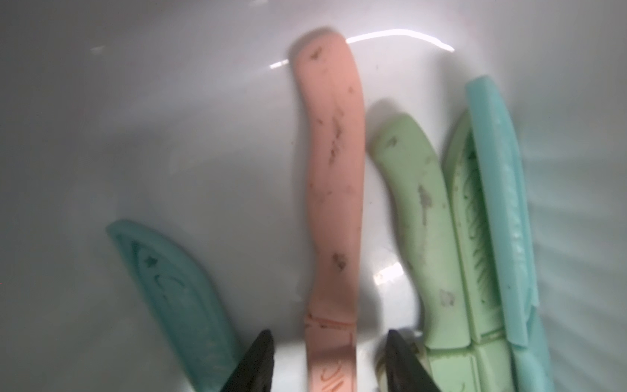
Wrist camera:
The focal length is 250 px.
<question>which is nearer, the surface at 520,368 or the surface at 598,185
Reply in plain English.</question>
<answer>The surface at 598,185 is in front.</answer>
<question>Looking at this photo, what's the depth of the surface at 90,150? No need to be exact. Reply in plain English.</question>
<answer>Its depth is about 0.08m.</answer>
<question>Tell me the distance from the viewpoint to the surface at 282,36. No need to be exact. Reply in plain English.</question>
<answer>Maybe 0.07m.</answer>
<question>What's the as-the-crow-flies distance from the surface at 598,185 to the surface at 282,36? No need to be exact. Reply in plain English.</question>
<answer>That's roughly 0.10m.</answer>
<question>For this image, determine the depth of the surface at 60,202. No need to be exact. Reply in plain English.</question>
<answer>Looks like 0.08m.</answer>
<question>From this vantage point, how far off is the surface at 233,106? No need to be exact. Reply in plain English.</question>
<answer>About 0.08m.</answer>
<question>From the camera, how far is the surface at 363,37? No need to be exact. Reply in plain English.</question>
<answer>I'd say 0.07m.</answer>
